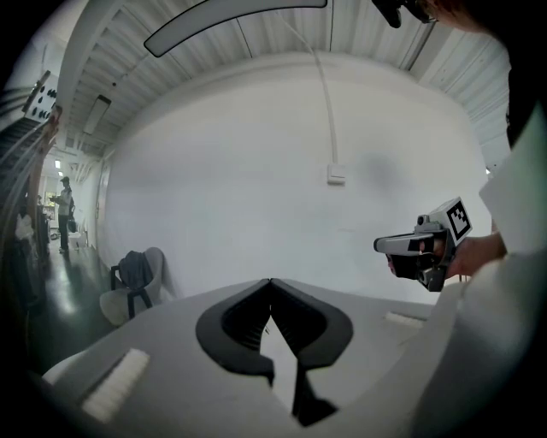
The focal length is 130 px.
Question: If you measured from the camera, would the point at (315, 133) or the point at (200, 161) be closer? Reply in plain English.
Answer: Comparing how far the point at (315, 133) and the point at (200, 161) are from the camera, the nearer is the point at (315, 133).

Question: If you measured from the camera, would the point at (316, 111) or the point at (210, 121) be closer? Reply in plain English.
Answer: Comparing how far the point at (316, 111) and the point at (210, 121) are from the camera, the nearer is the point at (316, 111).

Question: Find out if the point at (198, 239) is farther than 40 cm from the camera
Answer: Yep.

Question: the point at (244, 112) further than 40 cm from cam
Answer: Yep.

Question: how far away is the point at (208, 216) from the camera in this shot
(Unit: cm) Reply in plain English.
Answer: The point at (208, 216) sits 72.3 cm from the camera.

